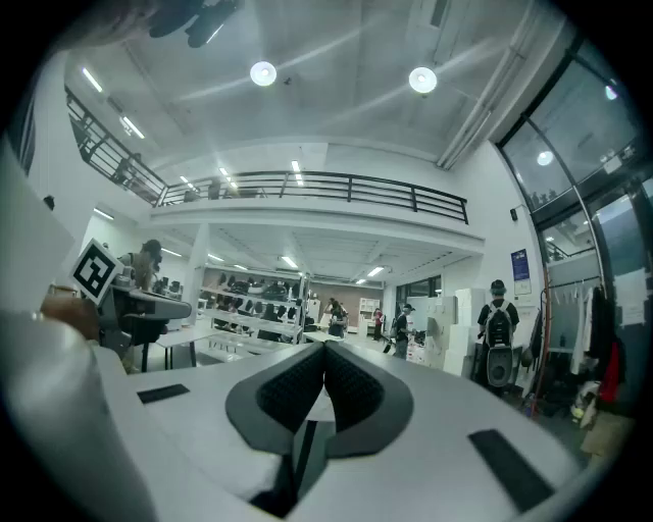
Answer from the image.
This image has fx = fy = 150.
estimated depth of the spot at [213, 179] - 3.01m
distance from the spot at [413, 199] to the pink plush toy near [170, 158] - Not in frame
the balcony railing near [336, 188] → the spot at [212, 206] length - 2.43m
